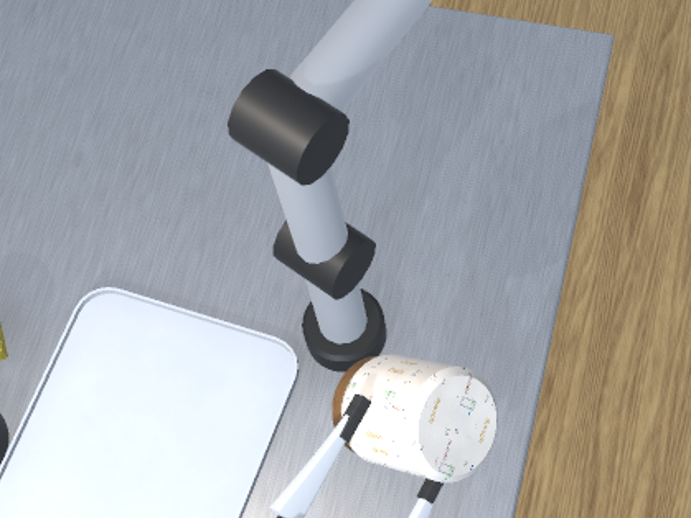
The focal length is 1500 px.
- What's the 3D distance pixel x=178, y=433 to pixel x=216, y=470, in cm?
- around 5 centimetres
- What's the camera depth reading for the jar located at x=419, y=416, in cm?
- around 106 centimetres
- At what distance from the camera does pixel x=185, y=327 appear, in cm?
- around 143 centimetres
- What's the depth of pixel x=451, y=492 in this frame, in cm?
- around 134 centimetres
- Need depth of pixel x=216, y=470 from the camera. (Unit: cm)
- around 137 centimetres
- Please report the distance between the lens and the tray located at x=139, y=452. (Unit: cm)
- around 138 centimetres
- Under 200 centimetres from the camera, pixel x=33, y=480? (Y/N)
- Y
